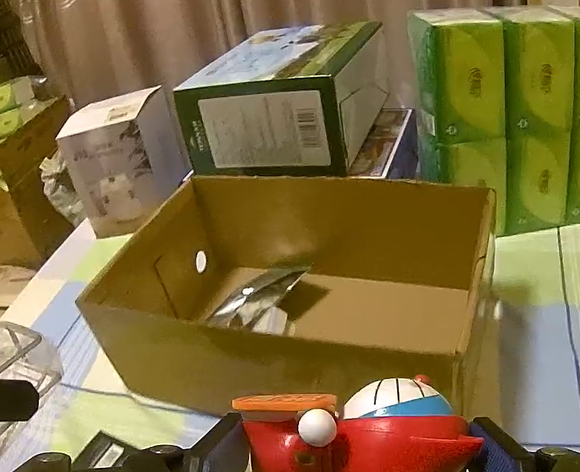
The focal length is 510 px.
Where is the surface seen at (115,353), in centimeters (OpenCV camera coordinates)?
(-16.7, 10.6, 46.1)

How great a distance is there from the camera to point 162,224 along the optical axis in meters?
0.538

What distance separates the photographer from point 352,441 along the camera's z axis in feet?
0.380

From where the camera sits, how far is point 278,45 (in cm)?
67.7

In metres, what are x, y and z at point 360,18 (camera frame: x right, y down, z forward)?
(0.197, -0.676, 1.492)

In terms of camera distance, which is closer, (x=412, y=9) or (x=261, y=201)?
(x=261, y=201)

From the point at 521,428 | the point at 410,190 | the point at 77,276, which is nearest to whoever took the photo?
the point at 521,428

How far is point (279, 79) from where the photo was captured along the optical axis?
1.783 feet

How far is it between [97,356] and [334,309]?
27.9 centimetres

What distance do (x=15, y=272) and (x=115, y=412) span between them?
1036mm

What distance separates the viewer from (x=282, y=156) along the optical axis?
59.9 centimetres

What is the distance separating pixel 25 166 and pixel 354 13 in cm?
104.6

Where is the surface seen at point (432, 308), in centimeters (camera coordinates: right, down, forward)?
(14.6, 7.4, 51.4)

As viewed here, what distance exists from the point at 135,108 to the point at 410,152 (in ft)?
1.260

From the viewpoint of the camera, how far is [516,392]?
406 mm

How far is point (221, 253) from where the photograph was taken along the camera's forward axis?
633 mm

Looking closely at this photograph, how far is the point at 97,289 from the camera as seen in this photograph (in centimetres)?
45.6

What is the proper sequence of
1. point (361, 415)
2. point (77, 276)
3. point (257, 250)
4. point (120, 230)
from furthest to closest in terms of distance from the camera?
point (120, 230), point (77, 276), point (257, 250), point (361, 415)

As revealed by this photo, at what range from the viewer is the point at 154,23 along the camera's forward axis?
165.9 cm

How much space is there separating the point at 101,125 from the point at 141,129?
5.9cm

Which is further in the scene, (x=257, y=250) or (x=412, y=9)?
(x=412, y=9)

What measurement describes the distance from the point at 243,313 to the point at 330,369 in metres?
0.161

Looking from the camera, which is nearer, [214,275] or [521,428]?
[521,428]
